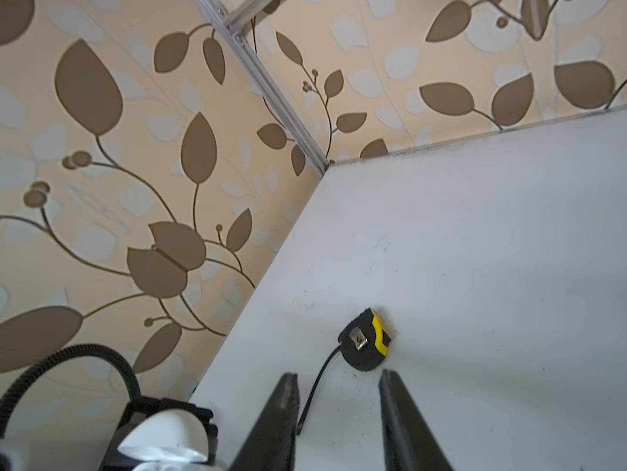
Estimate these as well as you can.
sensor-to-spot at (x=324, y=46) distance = 637 millimeters
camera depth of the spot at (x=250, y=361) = 591 millimeters
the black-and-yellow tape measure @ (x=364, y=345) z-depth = 418 millimeters
